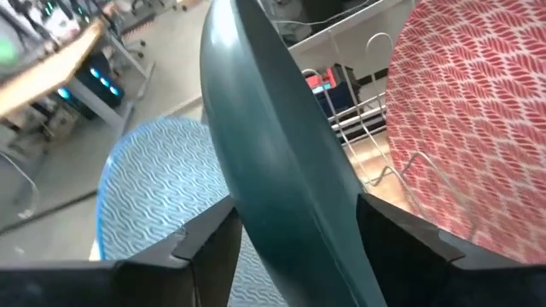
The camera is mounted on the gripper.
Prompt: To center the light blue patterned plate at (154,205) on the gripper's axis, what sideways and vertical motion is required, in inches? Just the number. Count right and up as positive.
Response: [-3.3, -1.2]

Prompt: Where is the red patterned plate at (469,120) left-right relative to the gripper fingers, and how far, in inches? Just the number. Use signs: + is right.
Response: 4.8

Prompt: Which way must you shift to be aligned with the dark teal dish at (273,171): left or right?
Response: left

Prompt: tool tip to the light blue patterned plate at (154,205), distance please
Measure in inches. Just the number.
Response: 4.1

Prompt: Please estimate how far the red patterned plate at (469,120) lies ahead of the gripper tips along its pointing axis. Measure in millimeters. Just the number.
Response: 89

